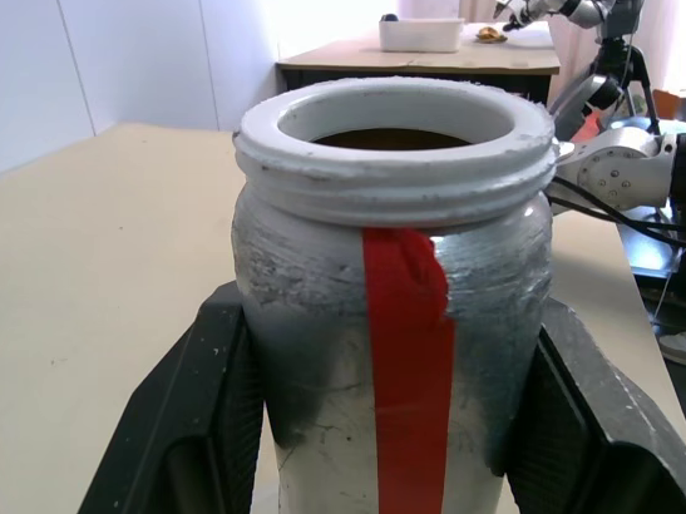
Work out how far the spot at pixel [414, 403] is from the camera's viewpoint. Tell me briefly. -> Close to 63 mm.
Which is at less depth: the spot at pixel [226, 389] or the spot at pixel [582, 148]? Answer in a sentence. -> The spot at pixel [226, 389] is closer to the camera.
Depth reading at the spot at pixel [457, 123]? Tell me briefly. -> About 73 mm from the camera.
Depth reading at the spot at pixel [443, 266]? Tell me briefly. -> Depth: 57 mm.
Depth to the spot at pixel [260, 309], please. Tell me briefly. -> 66 mm, roughly.
